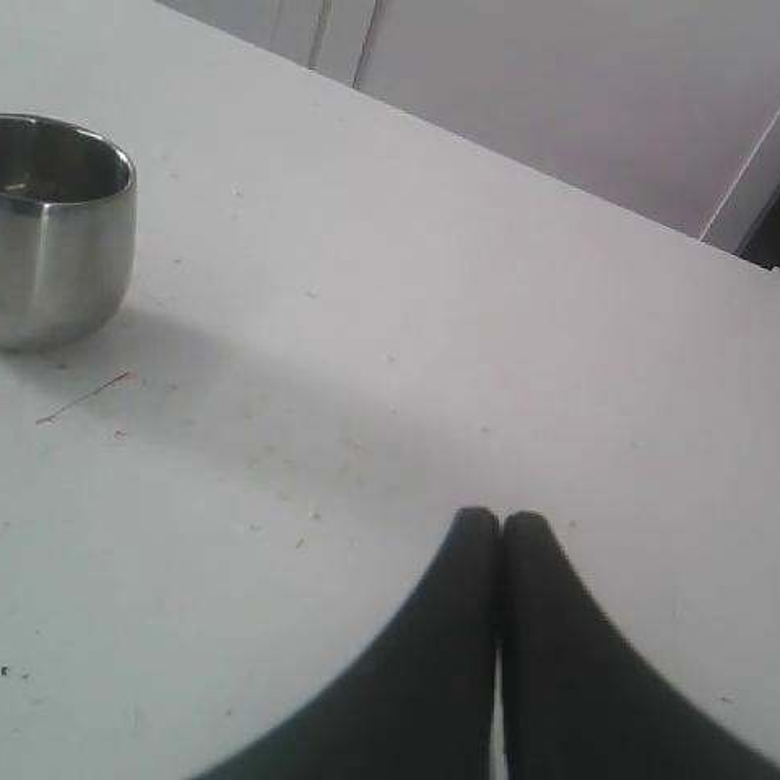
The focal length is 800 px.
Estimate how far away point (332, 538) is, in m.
0.33
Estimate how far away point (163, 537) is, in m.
0.30
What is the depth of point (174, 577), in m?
0.29
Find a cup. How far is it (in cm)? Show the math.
Position in the image: (49, 228)
Edges: (60, 121), (60, 343)
Span in pixels = 343 - 121 = 222 px
Actual span: about 9.2 cm
Depth = focal length * actual span / span in pixels = 800 * 9.2 / 222 = 33.2 cm
